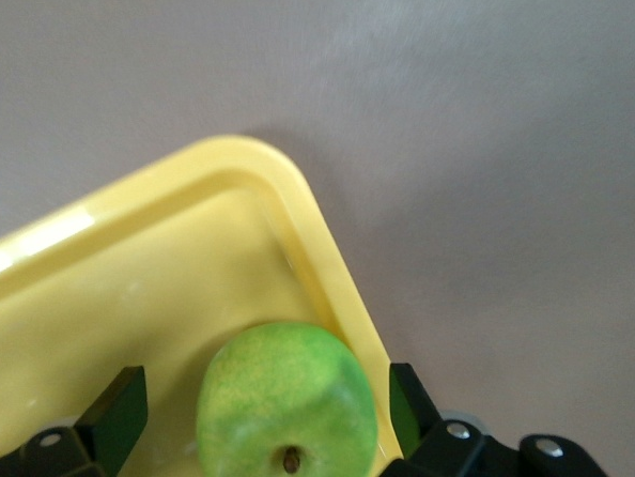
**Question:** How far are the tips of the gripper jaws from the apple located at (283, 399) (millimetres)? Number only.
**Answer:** 12

